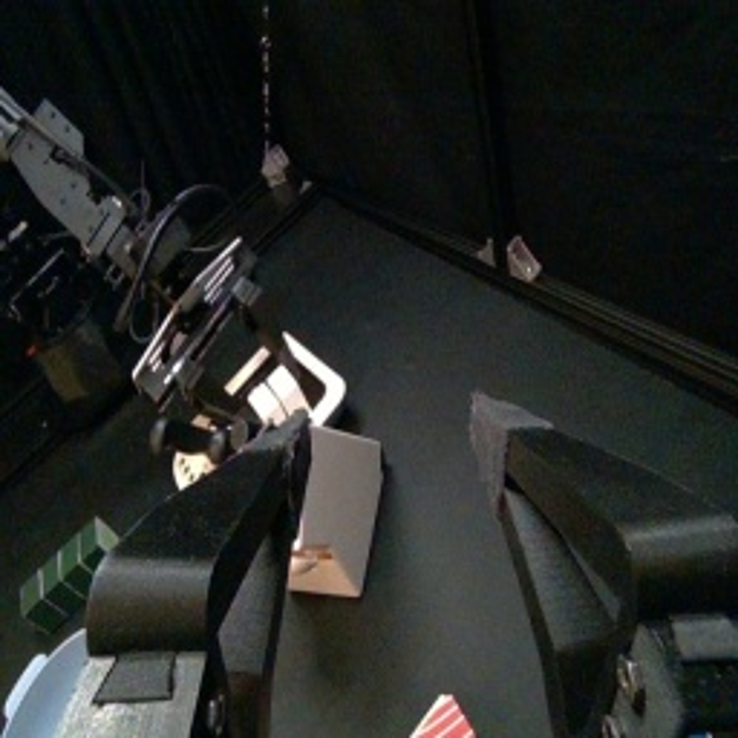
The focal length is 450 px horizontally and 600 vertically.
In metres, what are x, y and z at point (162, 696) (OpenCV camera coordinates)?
(-0.031, 0.037, 0.067)

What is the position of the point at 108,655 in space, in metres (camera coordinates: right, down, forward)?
(-0.041, 0.034, 0.070)

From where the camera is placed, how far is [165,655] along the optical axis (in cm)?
7.0

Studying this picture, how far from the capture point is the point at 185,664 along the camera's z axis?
0.070m

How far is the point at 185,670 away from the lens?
0.069 metres

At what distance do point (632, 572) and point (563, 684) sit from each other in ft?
0.129

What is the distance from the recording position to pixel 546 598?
0.351 feet

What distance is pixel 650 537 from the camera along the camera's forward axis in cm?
7.3

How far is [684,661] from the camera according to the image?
2.64 inches

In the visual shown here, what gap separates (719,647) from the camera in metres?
0.069

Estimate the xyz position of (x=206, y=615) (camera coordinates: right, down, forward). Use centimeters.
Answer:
(-2.6, 2.9, 7.0)

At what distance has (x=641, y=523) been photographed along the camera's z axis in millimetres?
76

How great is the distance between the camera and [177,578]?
0.235ft

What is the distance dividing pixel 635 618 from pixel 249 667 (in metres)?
0.078
